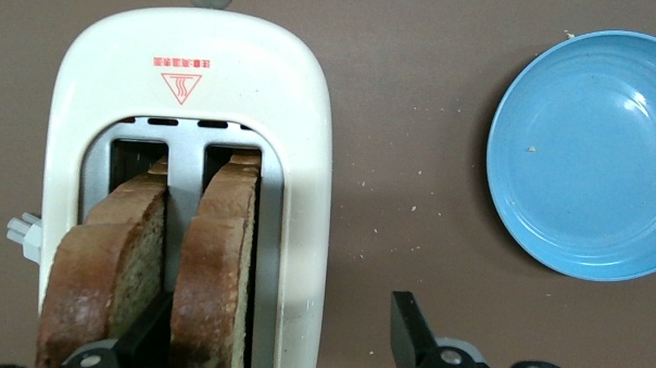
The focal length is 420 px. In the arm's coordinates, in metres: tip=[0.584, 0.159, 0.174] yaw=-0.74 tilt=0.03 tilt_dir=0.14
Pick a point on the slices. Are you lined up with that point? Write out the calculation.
Slices: pixel (109, 261)
Spot straight below the gripper: (288, 283)
Offset right in the image ≈ -0.055 m
Offset up in the image ≈ 0.029 m
Image right, in the arm's axes = (cos(yaw), sin(yaw)) = (cos(-0.74), sin(-0.74)) = (0.738, -0.674)
Image up, in the arm's axes = (-sin(yaw), cos(yaw)) = (0.674, 0.738)
Move = offset right * image right + offset up * image up = -0.055 * (0.738, -0.674) + 0.029 * (0.674, 0.738) = (-0.021, 0.058) m
Target = tip + move = (0.584, 0.159) + (-0.021, 0.058) = (0.563, 0.217) m
Distance to move = sqrt((-0.021)^2 + 0.058^2) = 0.062 m
Lined up (within 0.02 m)? 0.062 >= 0.02, so no
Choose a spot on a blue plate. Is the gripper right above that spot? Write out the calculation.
Blue plate: pixel (580, 154)
Spot straight below the gripper: (288, 283)
Offset right in the image ≈ 0.238 m
Offset up in the image ≈ 0.039 m
Image right, in the arm's axes = (cos(yaw), sin(yaw)) = (cos(-0.74), sin(-0.74)) = (0.738, -0.674)
Image up, in the arm's axes = (-sin(yaw), cos(yaw)) = (0.674, 0.738)
Move = offset right * image right + offset up * image up = 0.238 * (0.738, -0.674) + 0.039 * (0.674, 0.738) = (0.202, -0.132) m
Target = tip + move = (0.584, 0.159) + (0.202, -0.132) = (0.786, 0.027) m
Distance to move = sqrt(0.202^2 + (-0.132)^2) = 0.241 m
Lined up (within 0.02 m)? 0.241 >= 0.02, so no
